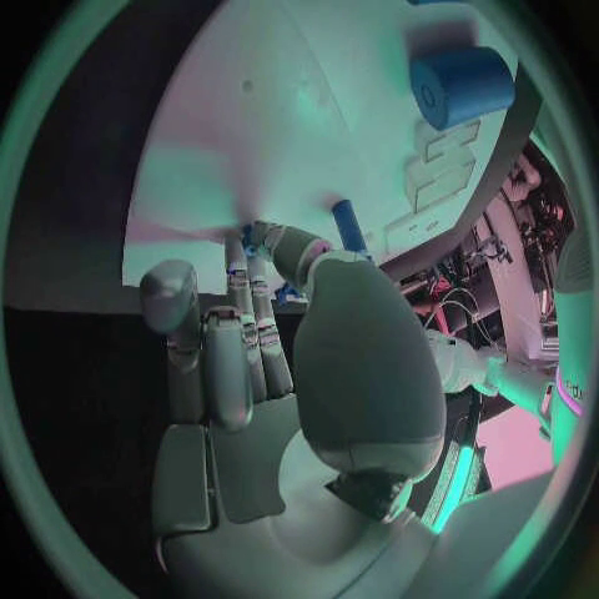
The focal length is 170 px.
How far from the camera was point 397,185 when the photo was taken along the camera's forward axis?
0.13 metres

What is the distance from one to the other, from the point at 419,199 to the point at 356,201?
6.2cm

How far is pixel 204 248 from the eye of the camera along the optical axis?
13.0 cm

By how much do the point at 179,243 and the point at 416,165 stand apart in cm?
20.1

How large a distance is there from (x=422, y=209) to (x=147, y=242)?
250mm

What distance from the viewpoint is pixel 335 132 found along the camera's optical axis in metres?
0.08

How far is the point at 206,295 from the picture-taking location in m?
0.21

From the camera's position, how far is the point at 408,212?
0.17m

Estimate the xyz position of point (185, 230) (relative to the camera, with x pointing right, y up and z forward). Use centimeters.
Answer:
(-8.1, 4.1, 10.4)

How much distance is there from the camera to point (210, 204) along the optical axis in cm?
9.5

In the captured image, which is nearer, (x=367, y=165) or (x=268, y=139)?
(x=268, y=139)

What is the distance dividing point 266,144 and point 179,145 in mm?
46

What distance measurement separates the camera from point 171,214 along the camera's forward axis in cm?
8.8

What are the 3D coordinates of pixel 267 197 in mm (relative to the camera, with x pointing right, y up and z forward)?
(-19, 57, 109)

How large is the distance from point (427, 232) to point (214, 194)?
31.4 centimetres

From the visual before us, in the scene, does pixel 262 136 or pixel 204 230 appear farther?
pixel 204 230

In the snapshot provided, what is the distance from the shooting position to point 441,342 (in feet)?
0.88

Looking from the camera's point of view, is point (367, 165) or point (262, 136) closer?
point (262, 136)

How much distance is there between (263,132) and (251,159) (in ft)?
0.05

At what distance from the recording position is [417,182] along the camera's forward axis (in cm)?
10.6

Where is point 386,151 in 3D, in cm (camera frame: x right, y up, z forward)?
(6.6, 8.6, 9.3)
